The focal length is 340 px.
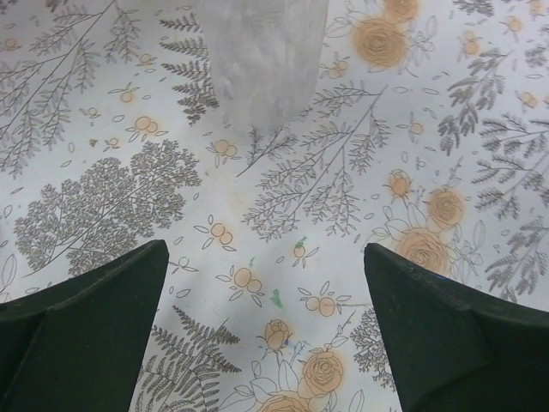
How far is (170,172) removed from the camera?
0.784 feet

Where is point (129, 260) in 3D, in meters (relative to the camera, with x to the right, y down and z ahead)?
(-0.048, 0.018, 0.117)

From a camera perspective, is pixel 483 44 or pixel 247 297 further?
pixel 483 44

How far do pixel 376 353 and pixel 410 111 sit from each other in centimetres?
18.1

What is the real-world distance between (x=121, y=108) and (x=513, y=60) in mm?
315

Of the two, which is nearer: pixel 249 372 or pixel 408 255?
pixel 249 372

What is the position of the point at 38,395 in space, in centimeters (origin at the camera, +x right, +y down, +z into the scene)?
(-4.8, 3.9, 7.0)

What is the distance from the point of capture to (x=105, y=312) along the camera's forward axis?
0.313ft

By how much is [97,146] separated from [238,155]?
101 millimetres

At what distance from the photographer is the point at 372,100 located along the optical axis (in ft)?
0.85

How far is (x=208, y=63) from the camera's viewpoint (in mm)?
255

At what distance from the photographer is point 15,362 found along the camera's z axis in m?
0.06

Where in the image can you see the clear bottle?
(266, 60)

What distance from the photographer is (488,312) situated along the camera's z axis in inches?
2.92

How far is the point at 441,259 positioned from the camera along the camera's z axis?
0.24m

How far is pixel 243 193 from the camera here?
24.0 centimetres

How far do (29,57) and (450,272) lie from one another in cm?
34.6

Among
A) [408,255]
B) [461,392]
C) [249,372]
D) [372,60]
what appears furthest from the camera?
[372,60]
